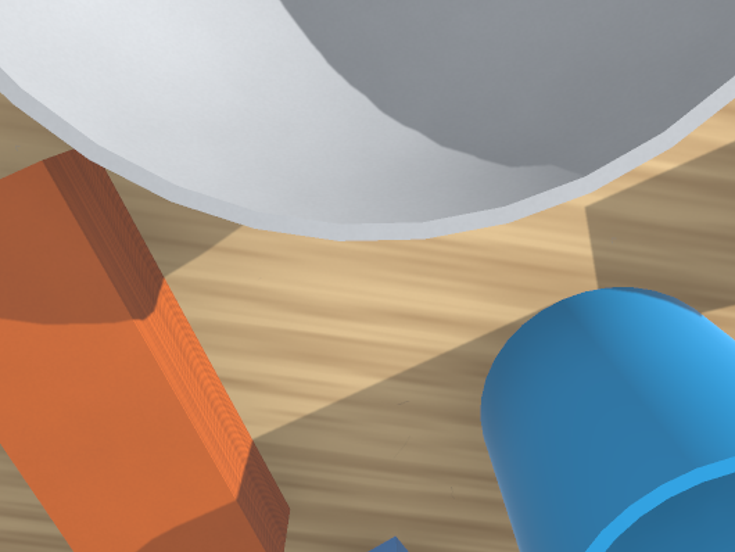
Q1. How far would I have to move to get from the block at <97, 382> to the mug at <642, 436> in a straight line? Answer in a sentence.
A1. It's about 11.9 cm.

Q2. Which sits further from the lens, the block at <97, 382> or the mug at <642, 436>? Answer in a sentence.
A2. I'd go with the block.

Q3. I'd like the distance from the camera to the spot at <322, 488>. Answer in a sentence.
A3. Its depth is about 20.4 cm.

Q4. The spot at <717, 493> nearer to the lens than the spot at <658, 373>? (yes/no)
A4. no

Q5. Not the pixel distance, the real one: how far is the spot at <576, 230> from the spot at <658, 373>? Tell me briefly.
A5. About 5.1 cm.

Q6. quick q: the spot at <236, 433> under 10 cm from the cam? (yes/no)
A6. no

